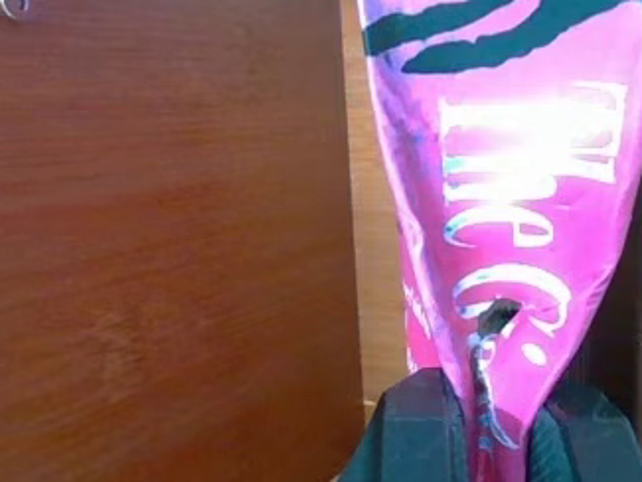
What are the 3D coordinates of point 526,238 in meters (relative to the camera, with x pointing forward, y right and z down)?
(0.087, 0.023, 0.000)

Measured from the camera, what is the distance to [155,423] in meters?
0.241

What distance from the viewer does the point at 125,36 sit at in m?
0.229

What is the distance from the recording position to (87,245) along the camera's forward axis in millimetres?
219

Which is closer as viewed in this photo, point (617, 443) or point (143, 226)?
point (617, 443)

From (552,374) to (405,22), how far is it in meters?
0.043

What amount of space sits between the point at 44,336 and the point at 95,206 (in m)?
0.038

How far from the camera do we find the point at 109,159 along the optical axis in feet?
0.740

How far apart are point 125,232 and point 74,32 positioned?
54mm

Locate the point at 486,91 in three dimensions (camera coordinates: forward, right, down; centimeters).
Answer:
(8.8, 1.9, -1.7)

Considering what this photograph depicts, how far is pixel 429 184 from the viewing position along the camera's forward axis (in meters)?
0.091

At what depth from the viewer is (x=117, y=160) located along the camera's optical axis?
8.99 inches

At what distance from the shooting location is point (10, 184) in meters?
0.199

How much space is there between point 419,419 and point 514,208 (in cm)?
2.6

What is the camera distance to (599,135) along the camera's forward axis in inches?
3.33

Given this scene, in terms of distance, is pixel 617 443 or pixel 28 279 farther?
pixel 28 279

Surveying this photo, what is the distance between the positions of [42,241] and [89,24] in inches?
2.31

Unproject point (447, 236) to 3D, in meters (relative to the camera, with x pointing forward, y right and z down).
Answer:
(0.090, 0.015, -0.001)

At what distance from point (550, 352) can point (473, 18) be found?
3.8cm

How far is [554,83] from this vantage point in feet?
0.282
